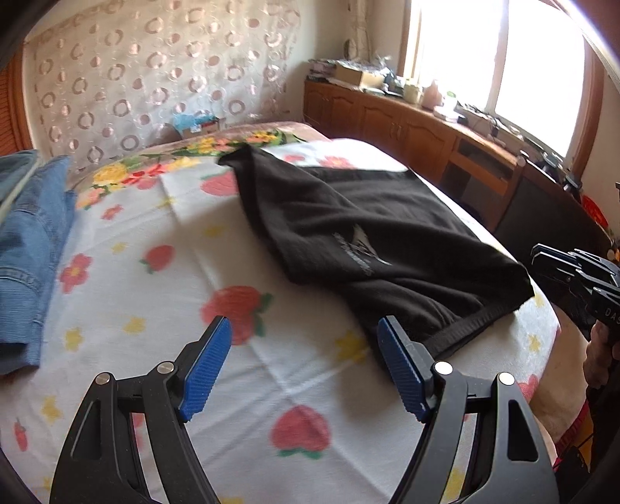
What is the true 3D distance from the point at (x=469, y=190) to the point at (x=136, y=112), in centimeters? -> about 235.7 centimeters
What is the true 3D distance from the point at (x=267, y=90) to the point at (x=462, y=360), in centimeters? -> about 212.7 centimeters
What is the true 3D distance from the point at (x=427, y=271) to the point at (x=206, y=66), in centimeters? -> about 197.7 centimeters
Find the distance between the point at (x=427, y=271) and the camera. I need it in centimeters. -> about 18.8 centimeters
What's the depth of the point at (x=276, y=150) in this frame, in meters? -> about 0.355 meters
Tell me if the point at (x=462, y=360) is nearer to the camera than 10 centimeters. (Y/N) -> N
